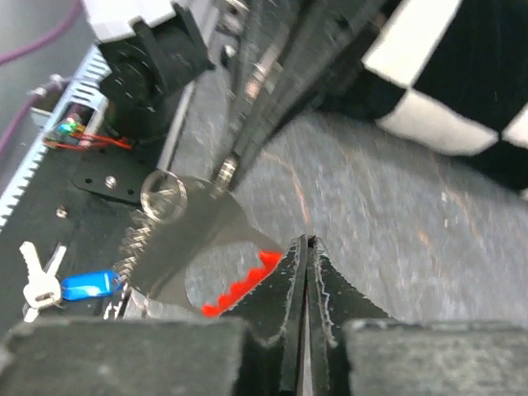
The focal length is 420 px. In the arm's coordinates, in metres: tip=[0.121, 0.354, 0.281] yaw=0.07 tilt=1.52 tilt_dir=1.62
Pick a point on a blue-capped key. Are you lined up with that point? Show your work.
Blue-capped key: pixel (91, 284)
Going straight down, the gripper lands at: (182, 390)
Error right in the picture ≈ -0.092 m
Error up in the picture ≈ 0.076 m
Picture right, in the arm's axes = (cos(yaw), sin(yaw)) = (cos(0.07), sin(0.07)) = (0.998, 0.070)
Picture up, in the arm's axes = (-sin(yaw), cos(yaw)) = (-0.070, 0.998)
Move = error right × picture right + error up × picture up = -0.092 × (0.998, 0.070) + 0.076 × (-0.070, 0.998) = (-0.097, 0.069) m
New position = tip + move = (0.121, 0.354) + (-0.097, 0.069) = (0.024, 0.423) m
Distance to move = √((-0.097)² + 0.069²) = 0.119 m
Lined up (within 0.02 m)? 0.119 ≥ 0.02, so no
